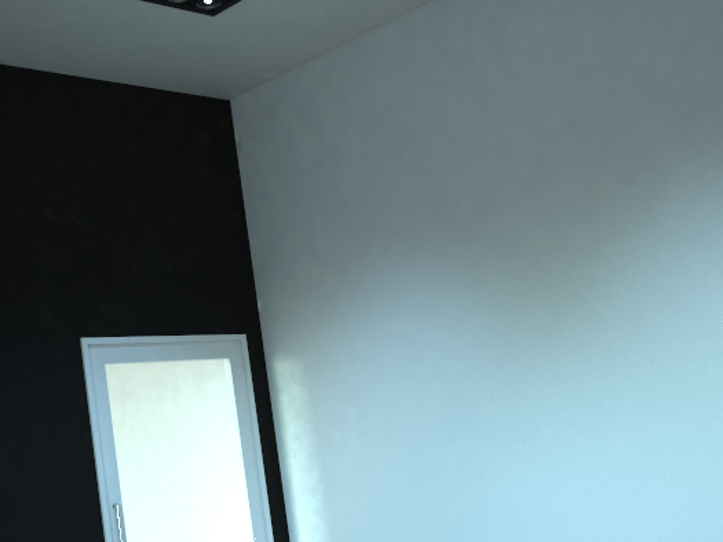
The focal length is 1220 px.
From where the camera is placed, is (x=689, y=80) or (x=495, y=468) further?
(x=495, y=468)

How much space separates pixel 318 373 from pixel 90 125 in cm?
199

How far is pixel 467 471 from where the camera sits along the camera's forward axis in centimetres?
662

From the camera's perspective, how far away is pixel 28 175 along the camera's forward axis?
687cm

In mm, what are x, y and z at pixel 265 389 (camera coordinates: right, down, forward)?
(-613, 759, 7744)

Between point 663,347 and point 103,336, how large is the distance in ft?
10.3

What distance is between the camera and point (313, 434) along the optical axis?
7478 mm

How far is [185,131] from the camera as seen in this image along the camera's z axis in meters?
7.75

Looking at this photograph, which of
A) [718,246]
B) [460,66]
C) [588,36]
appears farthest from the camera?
[460,66]

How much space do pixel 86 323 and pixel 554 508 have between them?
9.19 ft

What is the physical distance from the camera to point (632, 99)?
5961 millimetres

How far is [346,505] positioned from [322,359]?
0.90 m

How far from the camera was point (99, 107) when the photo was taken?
7.32m

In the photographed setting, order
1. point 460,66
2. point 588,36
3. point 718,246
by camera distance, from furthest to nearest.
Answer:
point 460,66
point 588,36
point 718,246

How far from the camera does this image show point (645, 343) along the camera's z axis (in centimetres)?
587

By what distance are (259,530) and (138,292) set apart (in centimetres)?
164

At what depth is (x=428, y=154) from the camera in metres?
6.87

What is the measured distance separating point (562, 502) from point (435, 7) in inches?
110

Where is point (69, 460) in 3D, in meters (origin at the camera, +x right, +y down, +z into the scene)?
(-1.59, 1.03, 6.64)

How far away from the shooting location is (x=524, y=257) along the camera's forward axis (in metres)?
6.39

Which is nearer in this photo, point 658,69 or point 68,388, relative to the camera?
point 658,69

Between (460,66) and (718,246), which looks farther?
(460,66)

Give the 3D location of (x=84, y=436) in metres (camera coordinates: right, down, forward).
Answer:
(-1.53, 0.92, 6.74)
